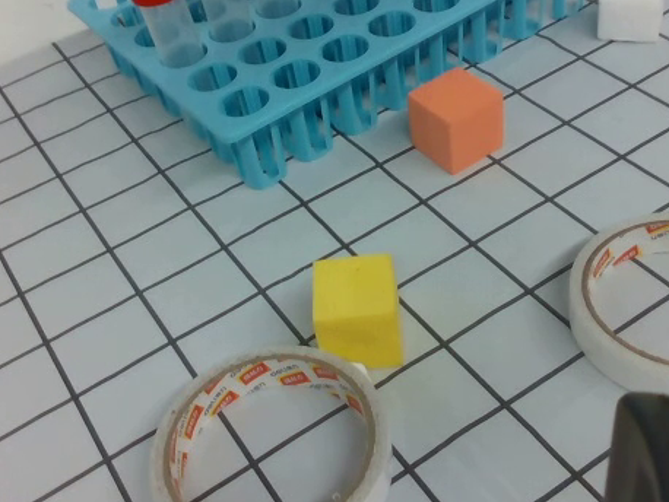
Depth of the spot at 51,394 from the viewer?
0.395 m.
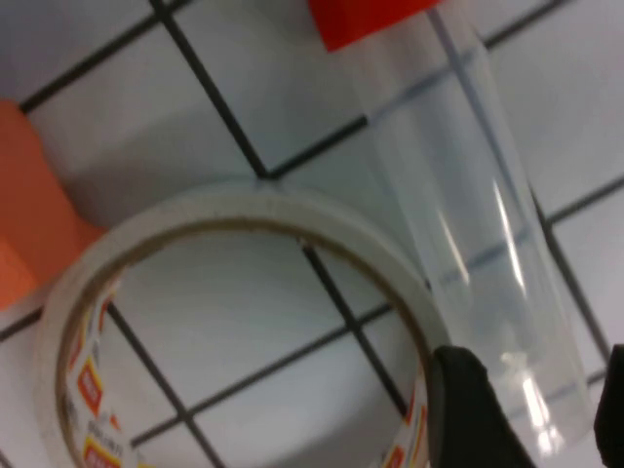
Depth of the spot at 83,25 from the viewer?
0.132 m.
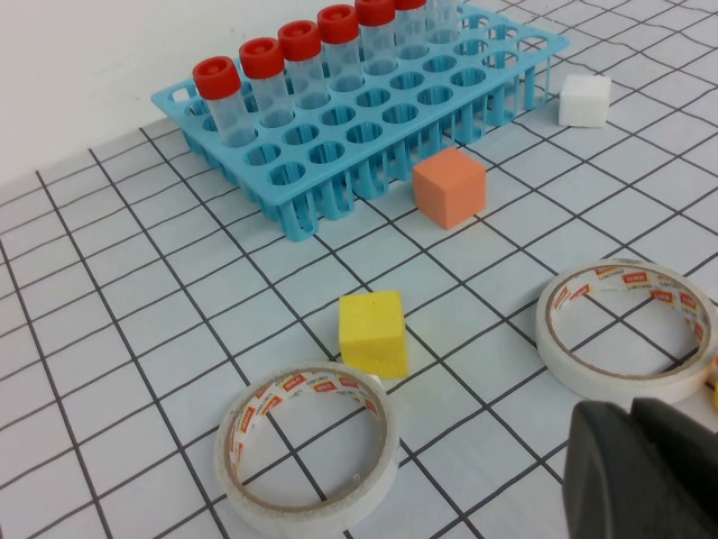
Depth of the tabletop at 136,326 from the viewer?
0.437 m.
